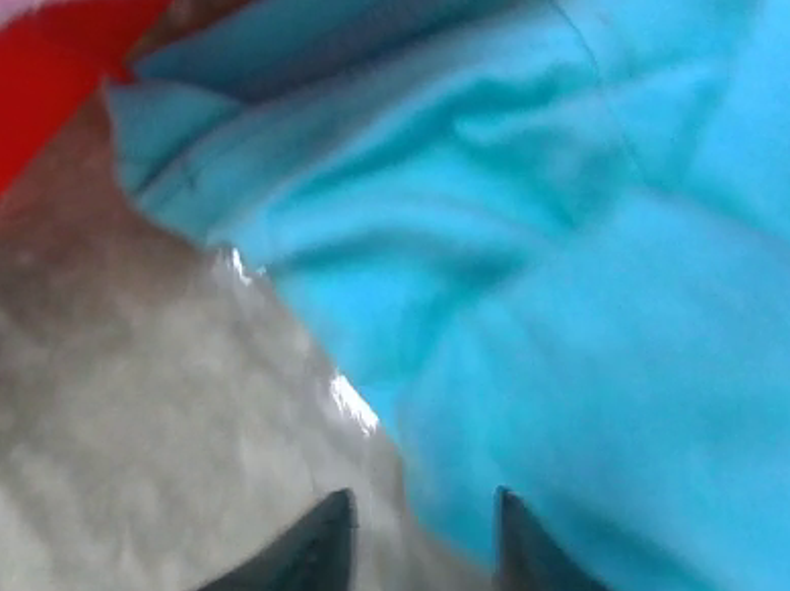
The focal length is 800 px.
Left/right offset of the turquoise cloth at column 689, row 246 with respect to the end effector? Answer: 47 millimeters to the right or so.
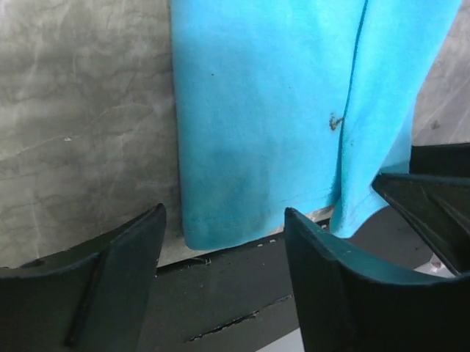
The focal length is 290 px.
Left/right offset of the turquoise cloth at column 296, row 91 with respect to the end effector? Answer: 41 millimeters to the right or so.
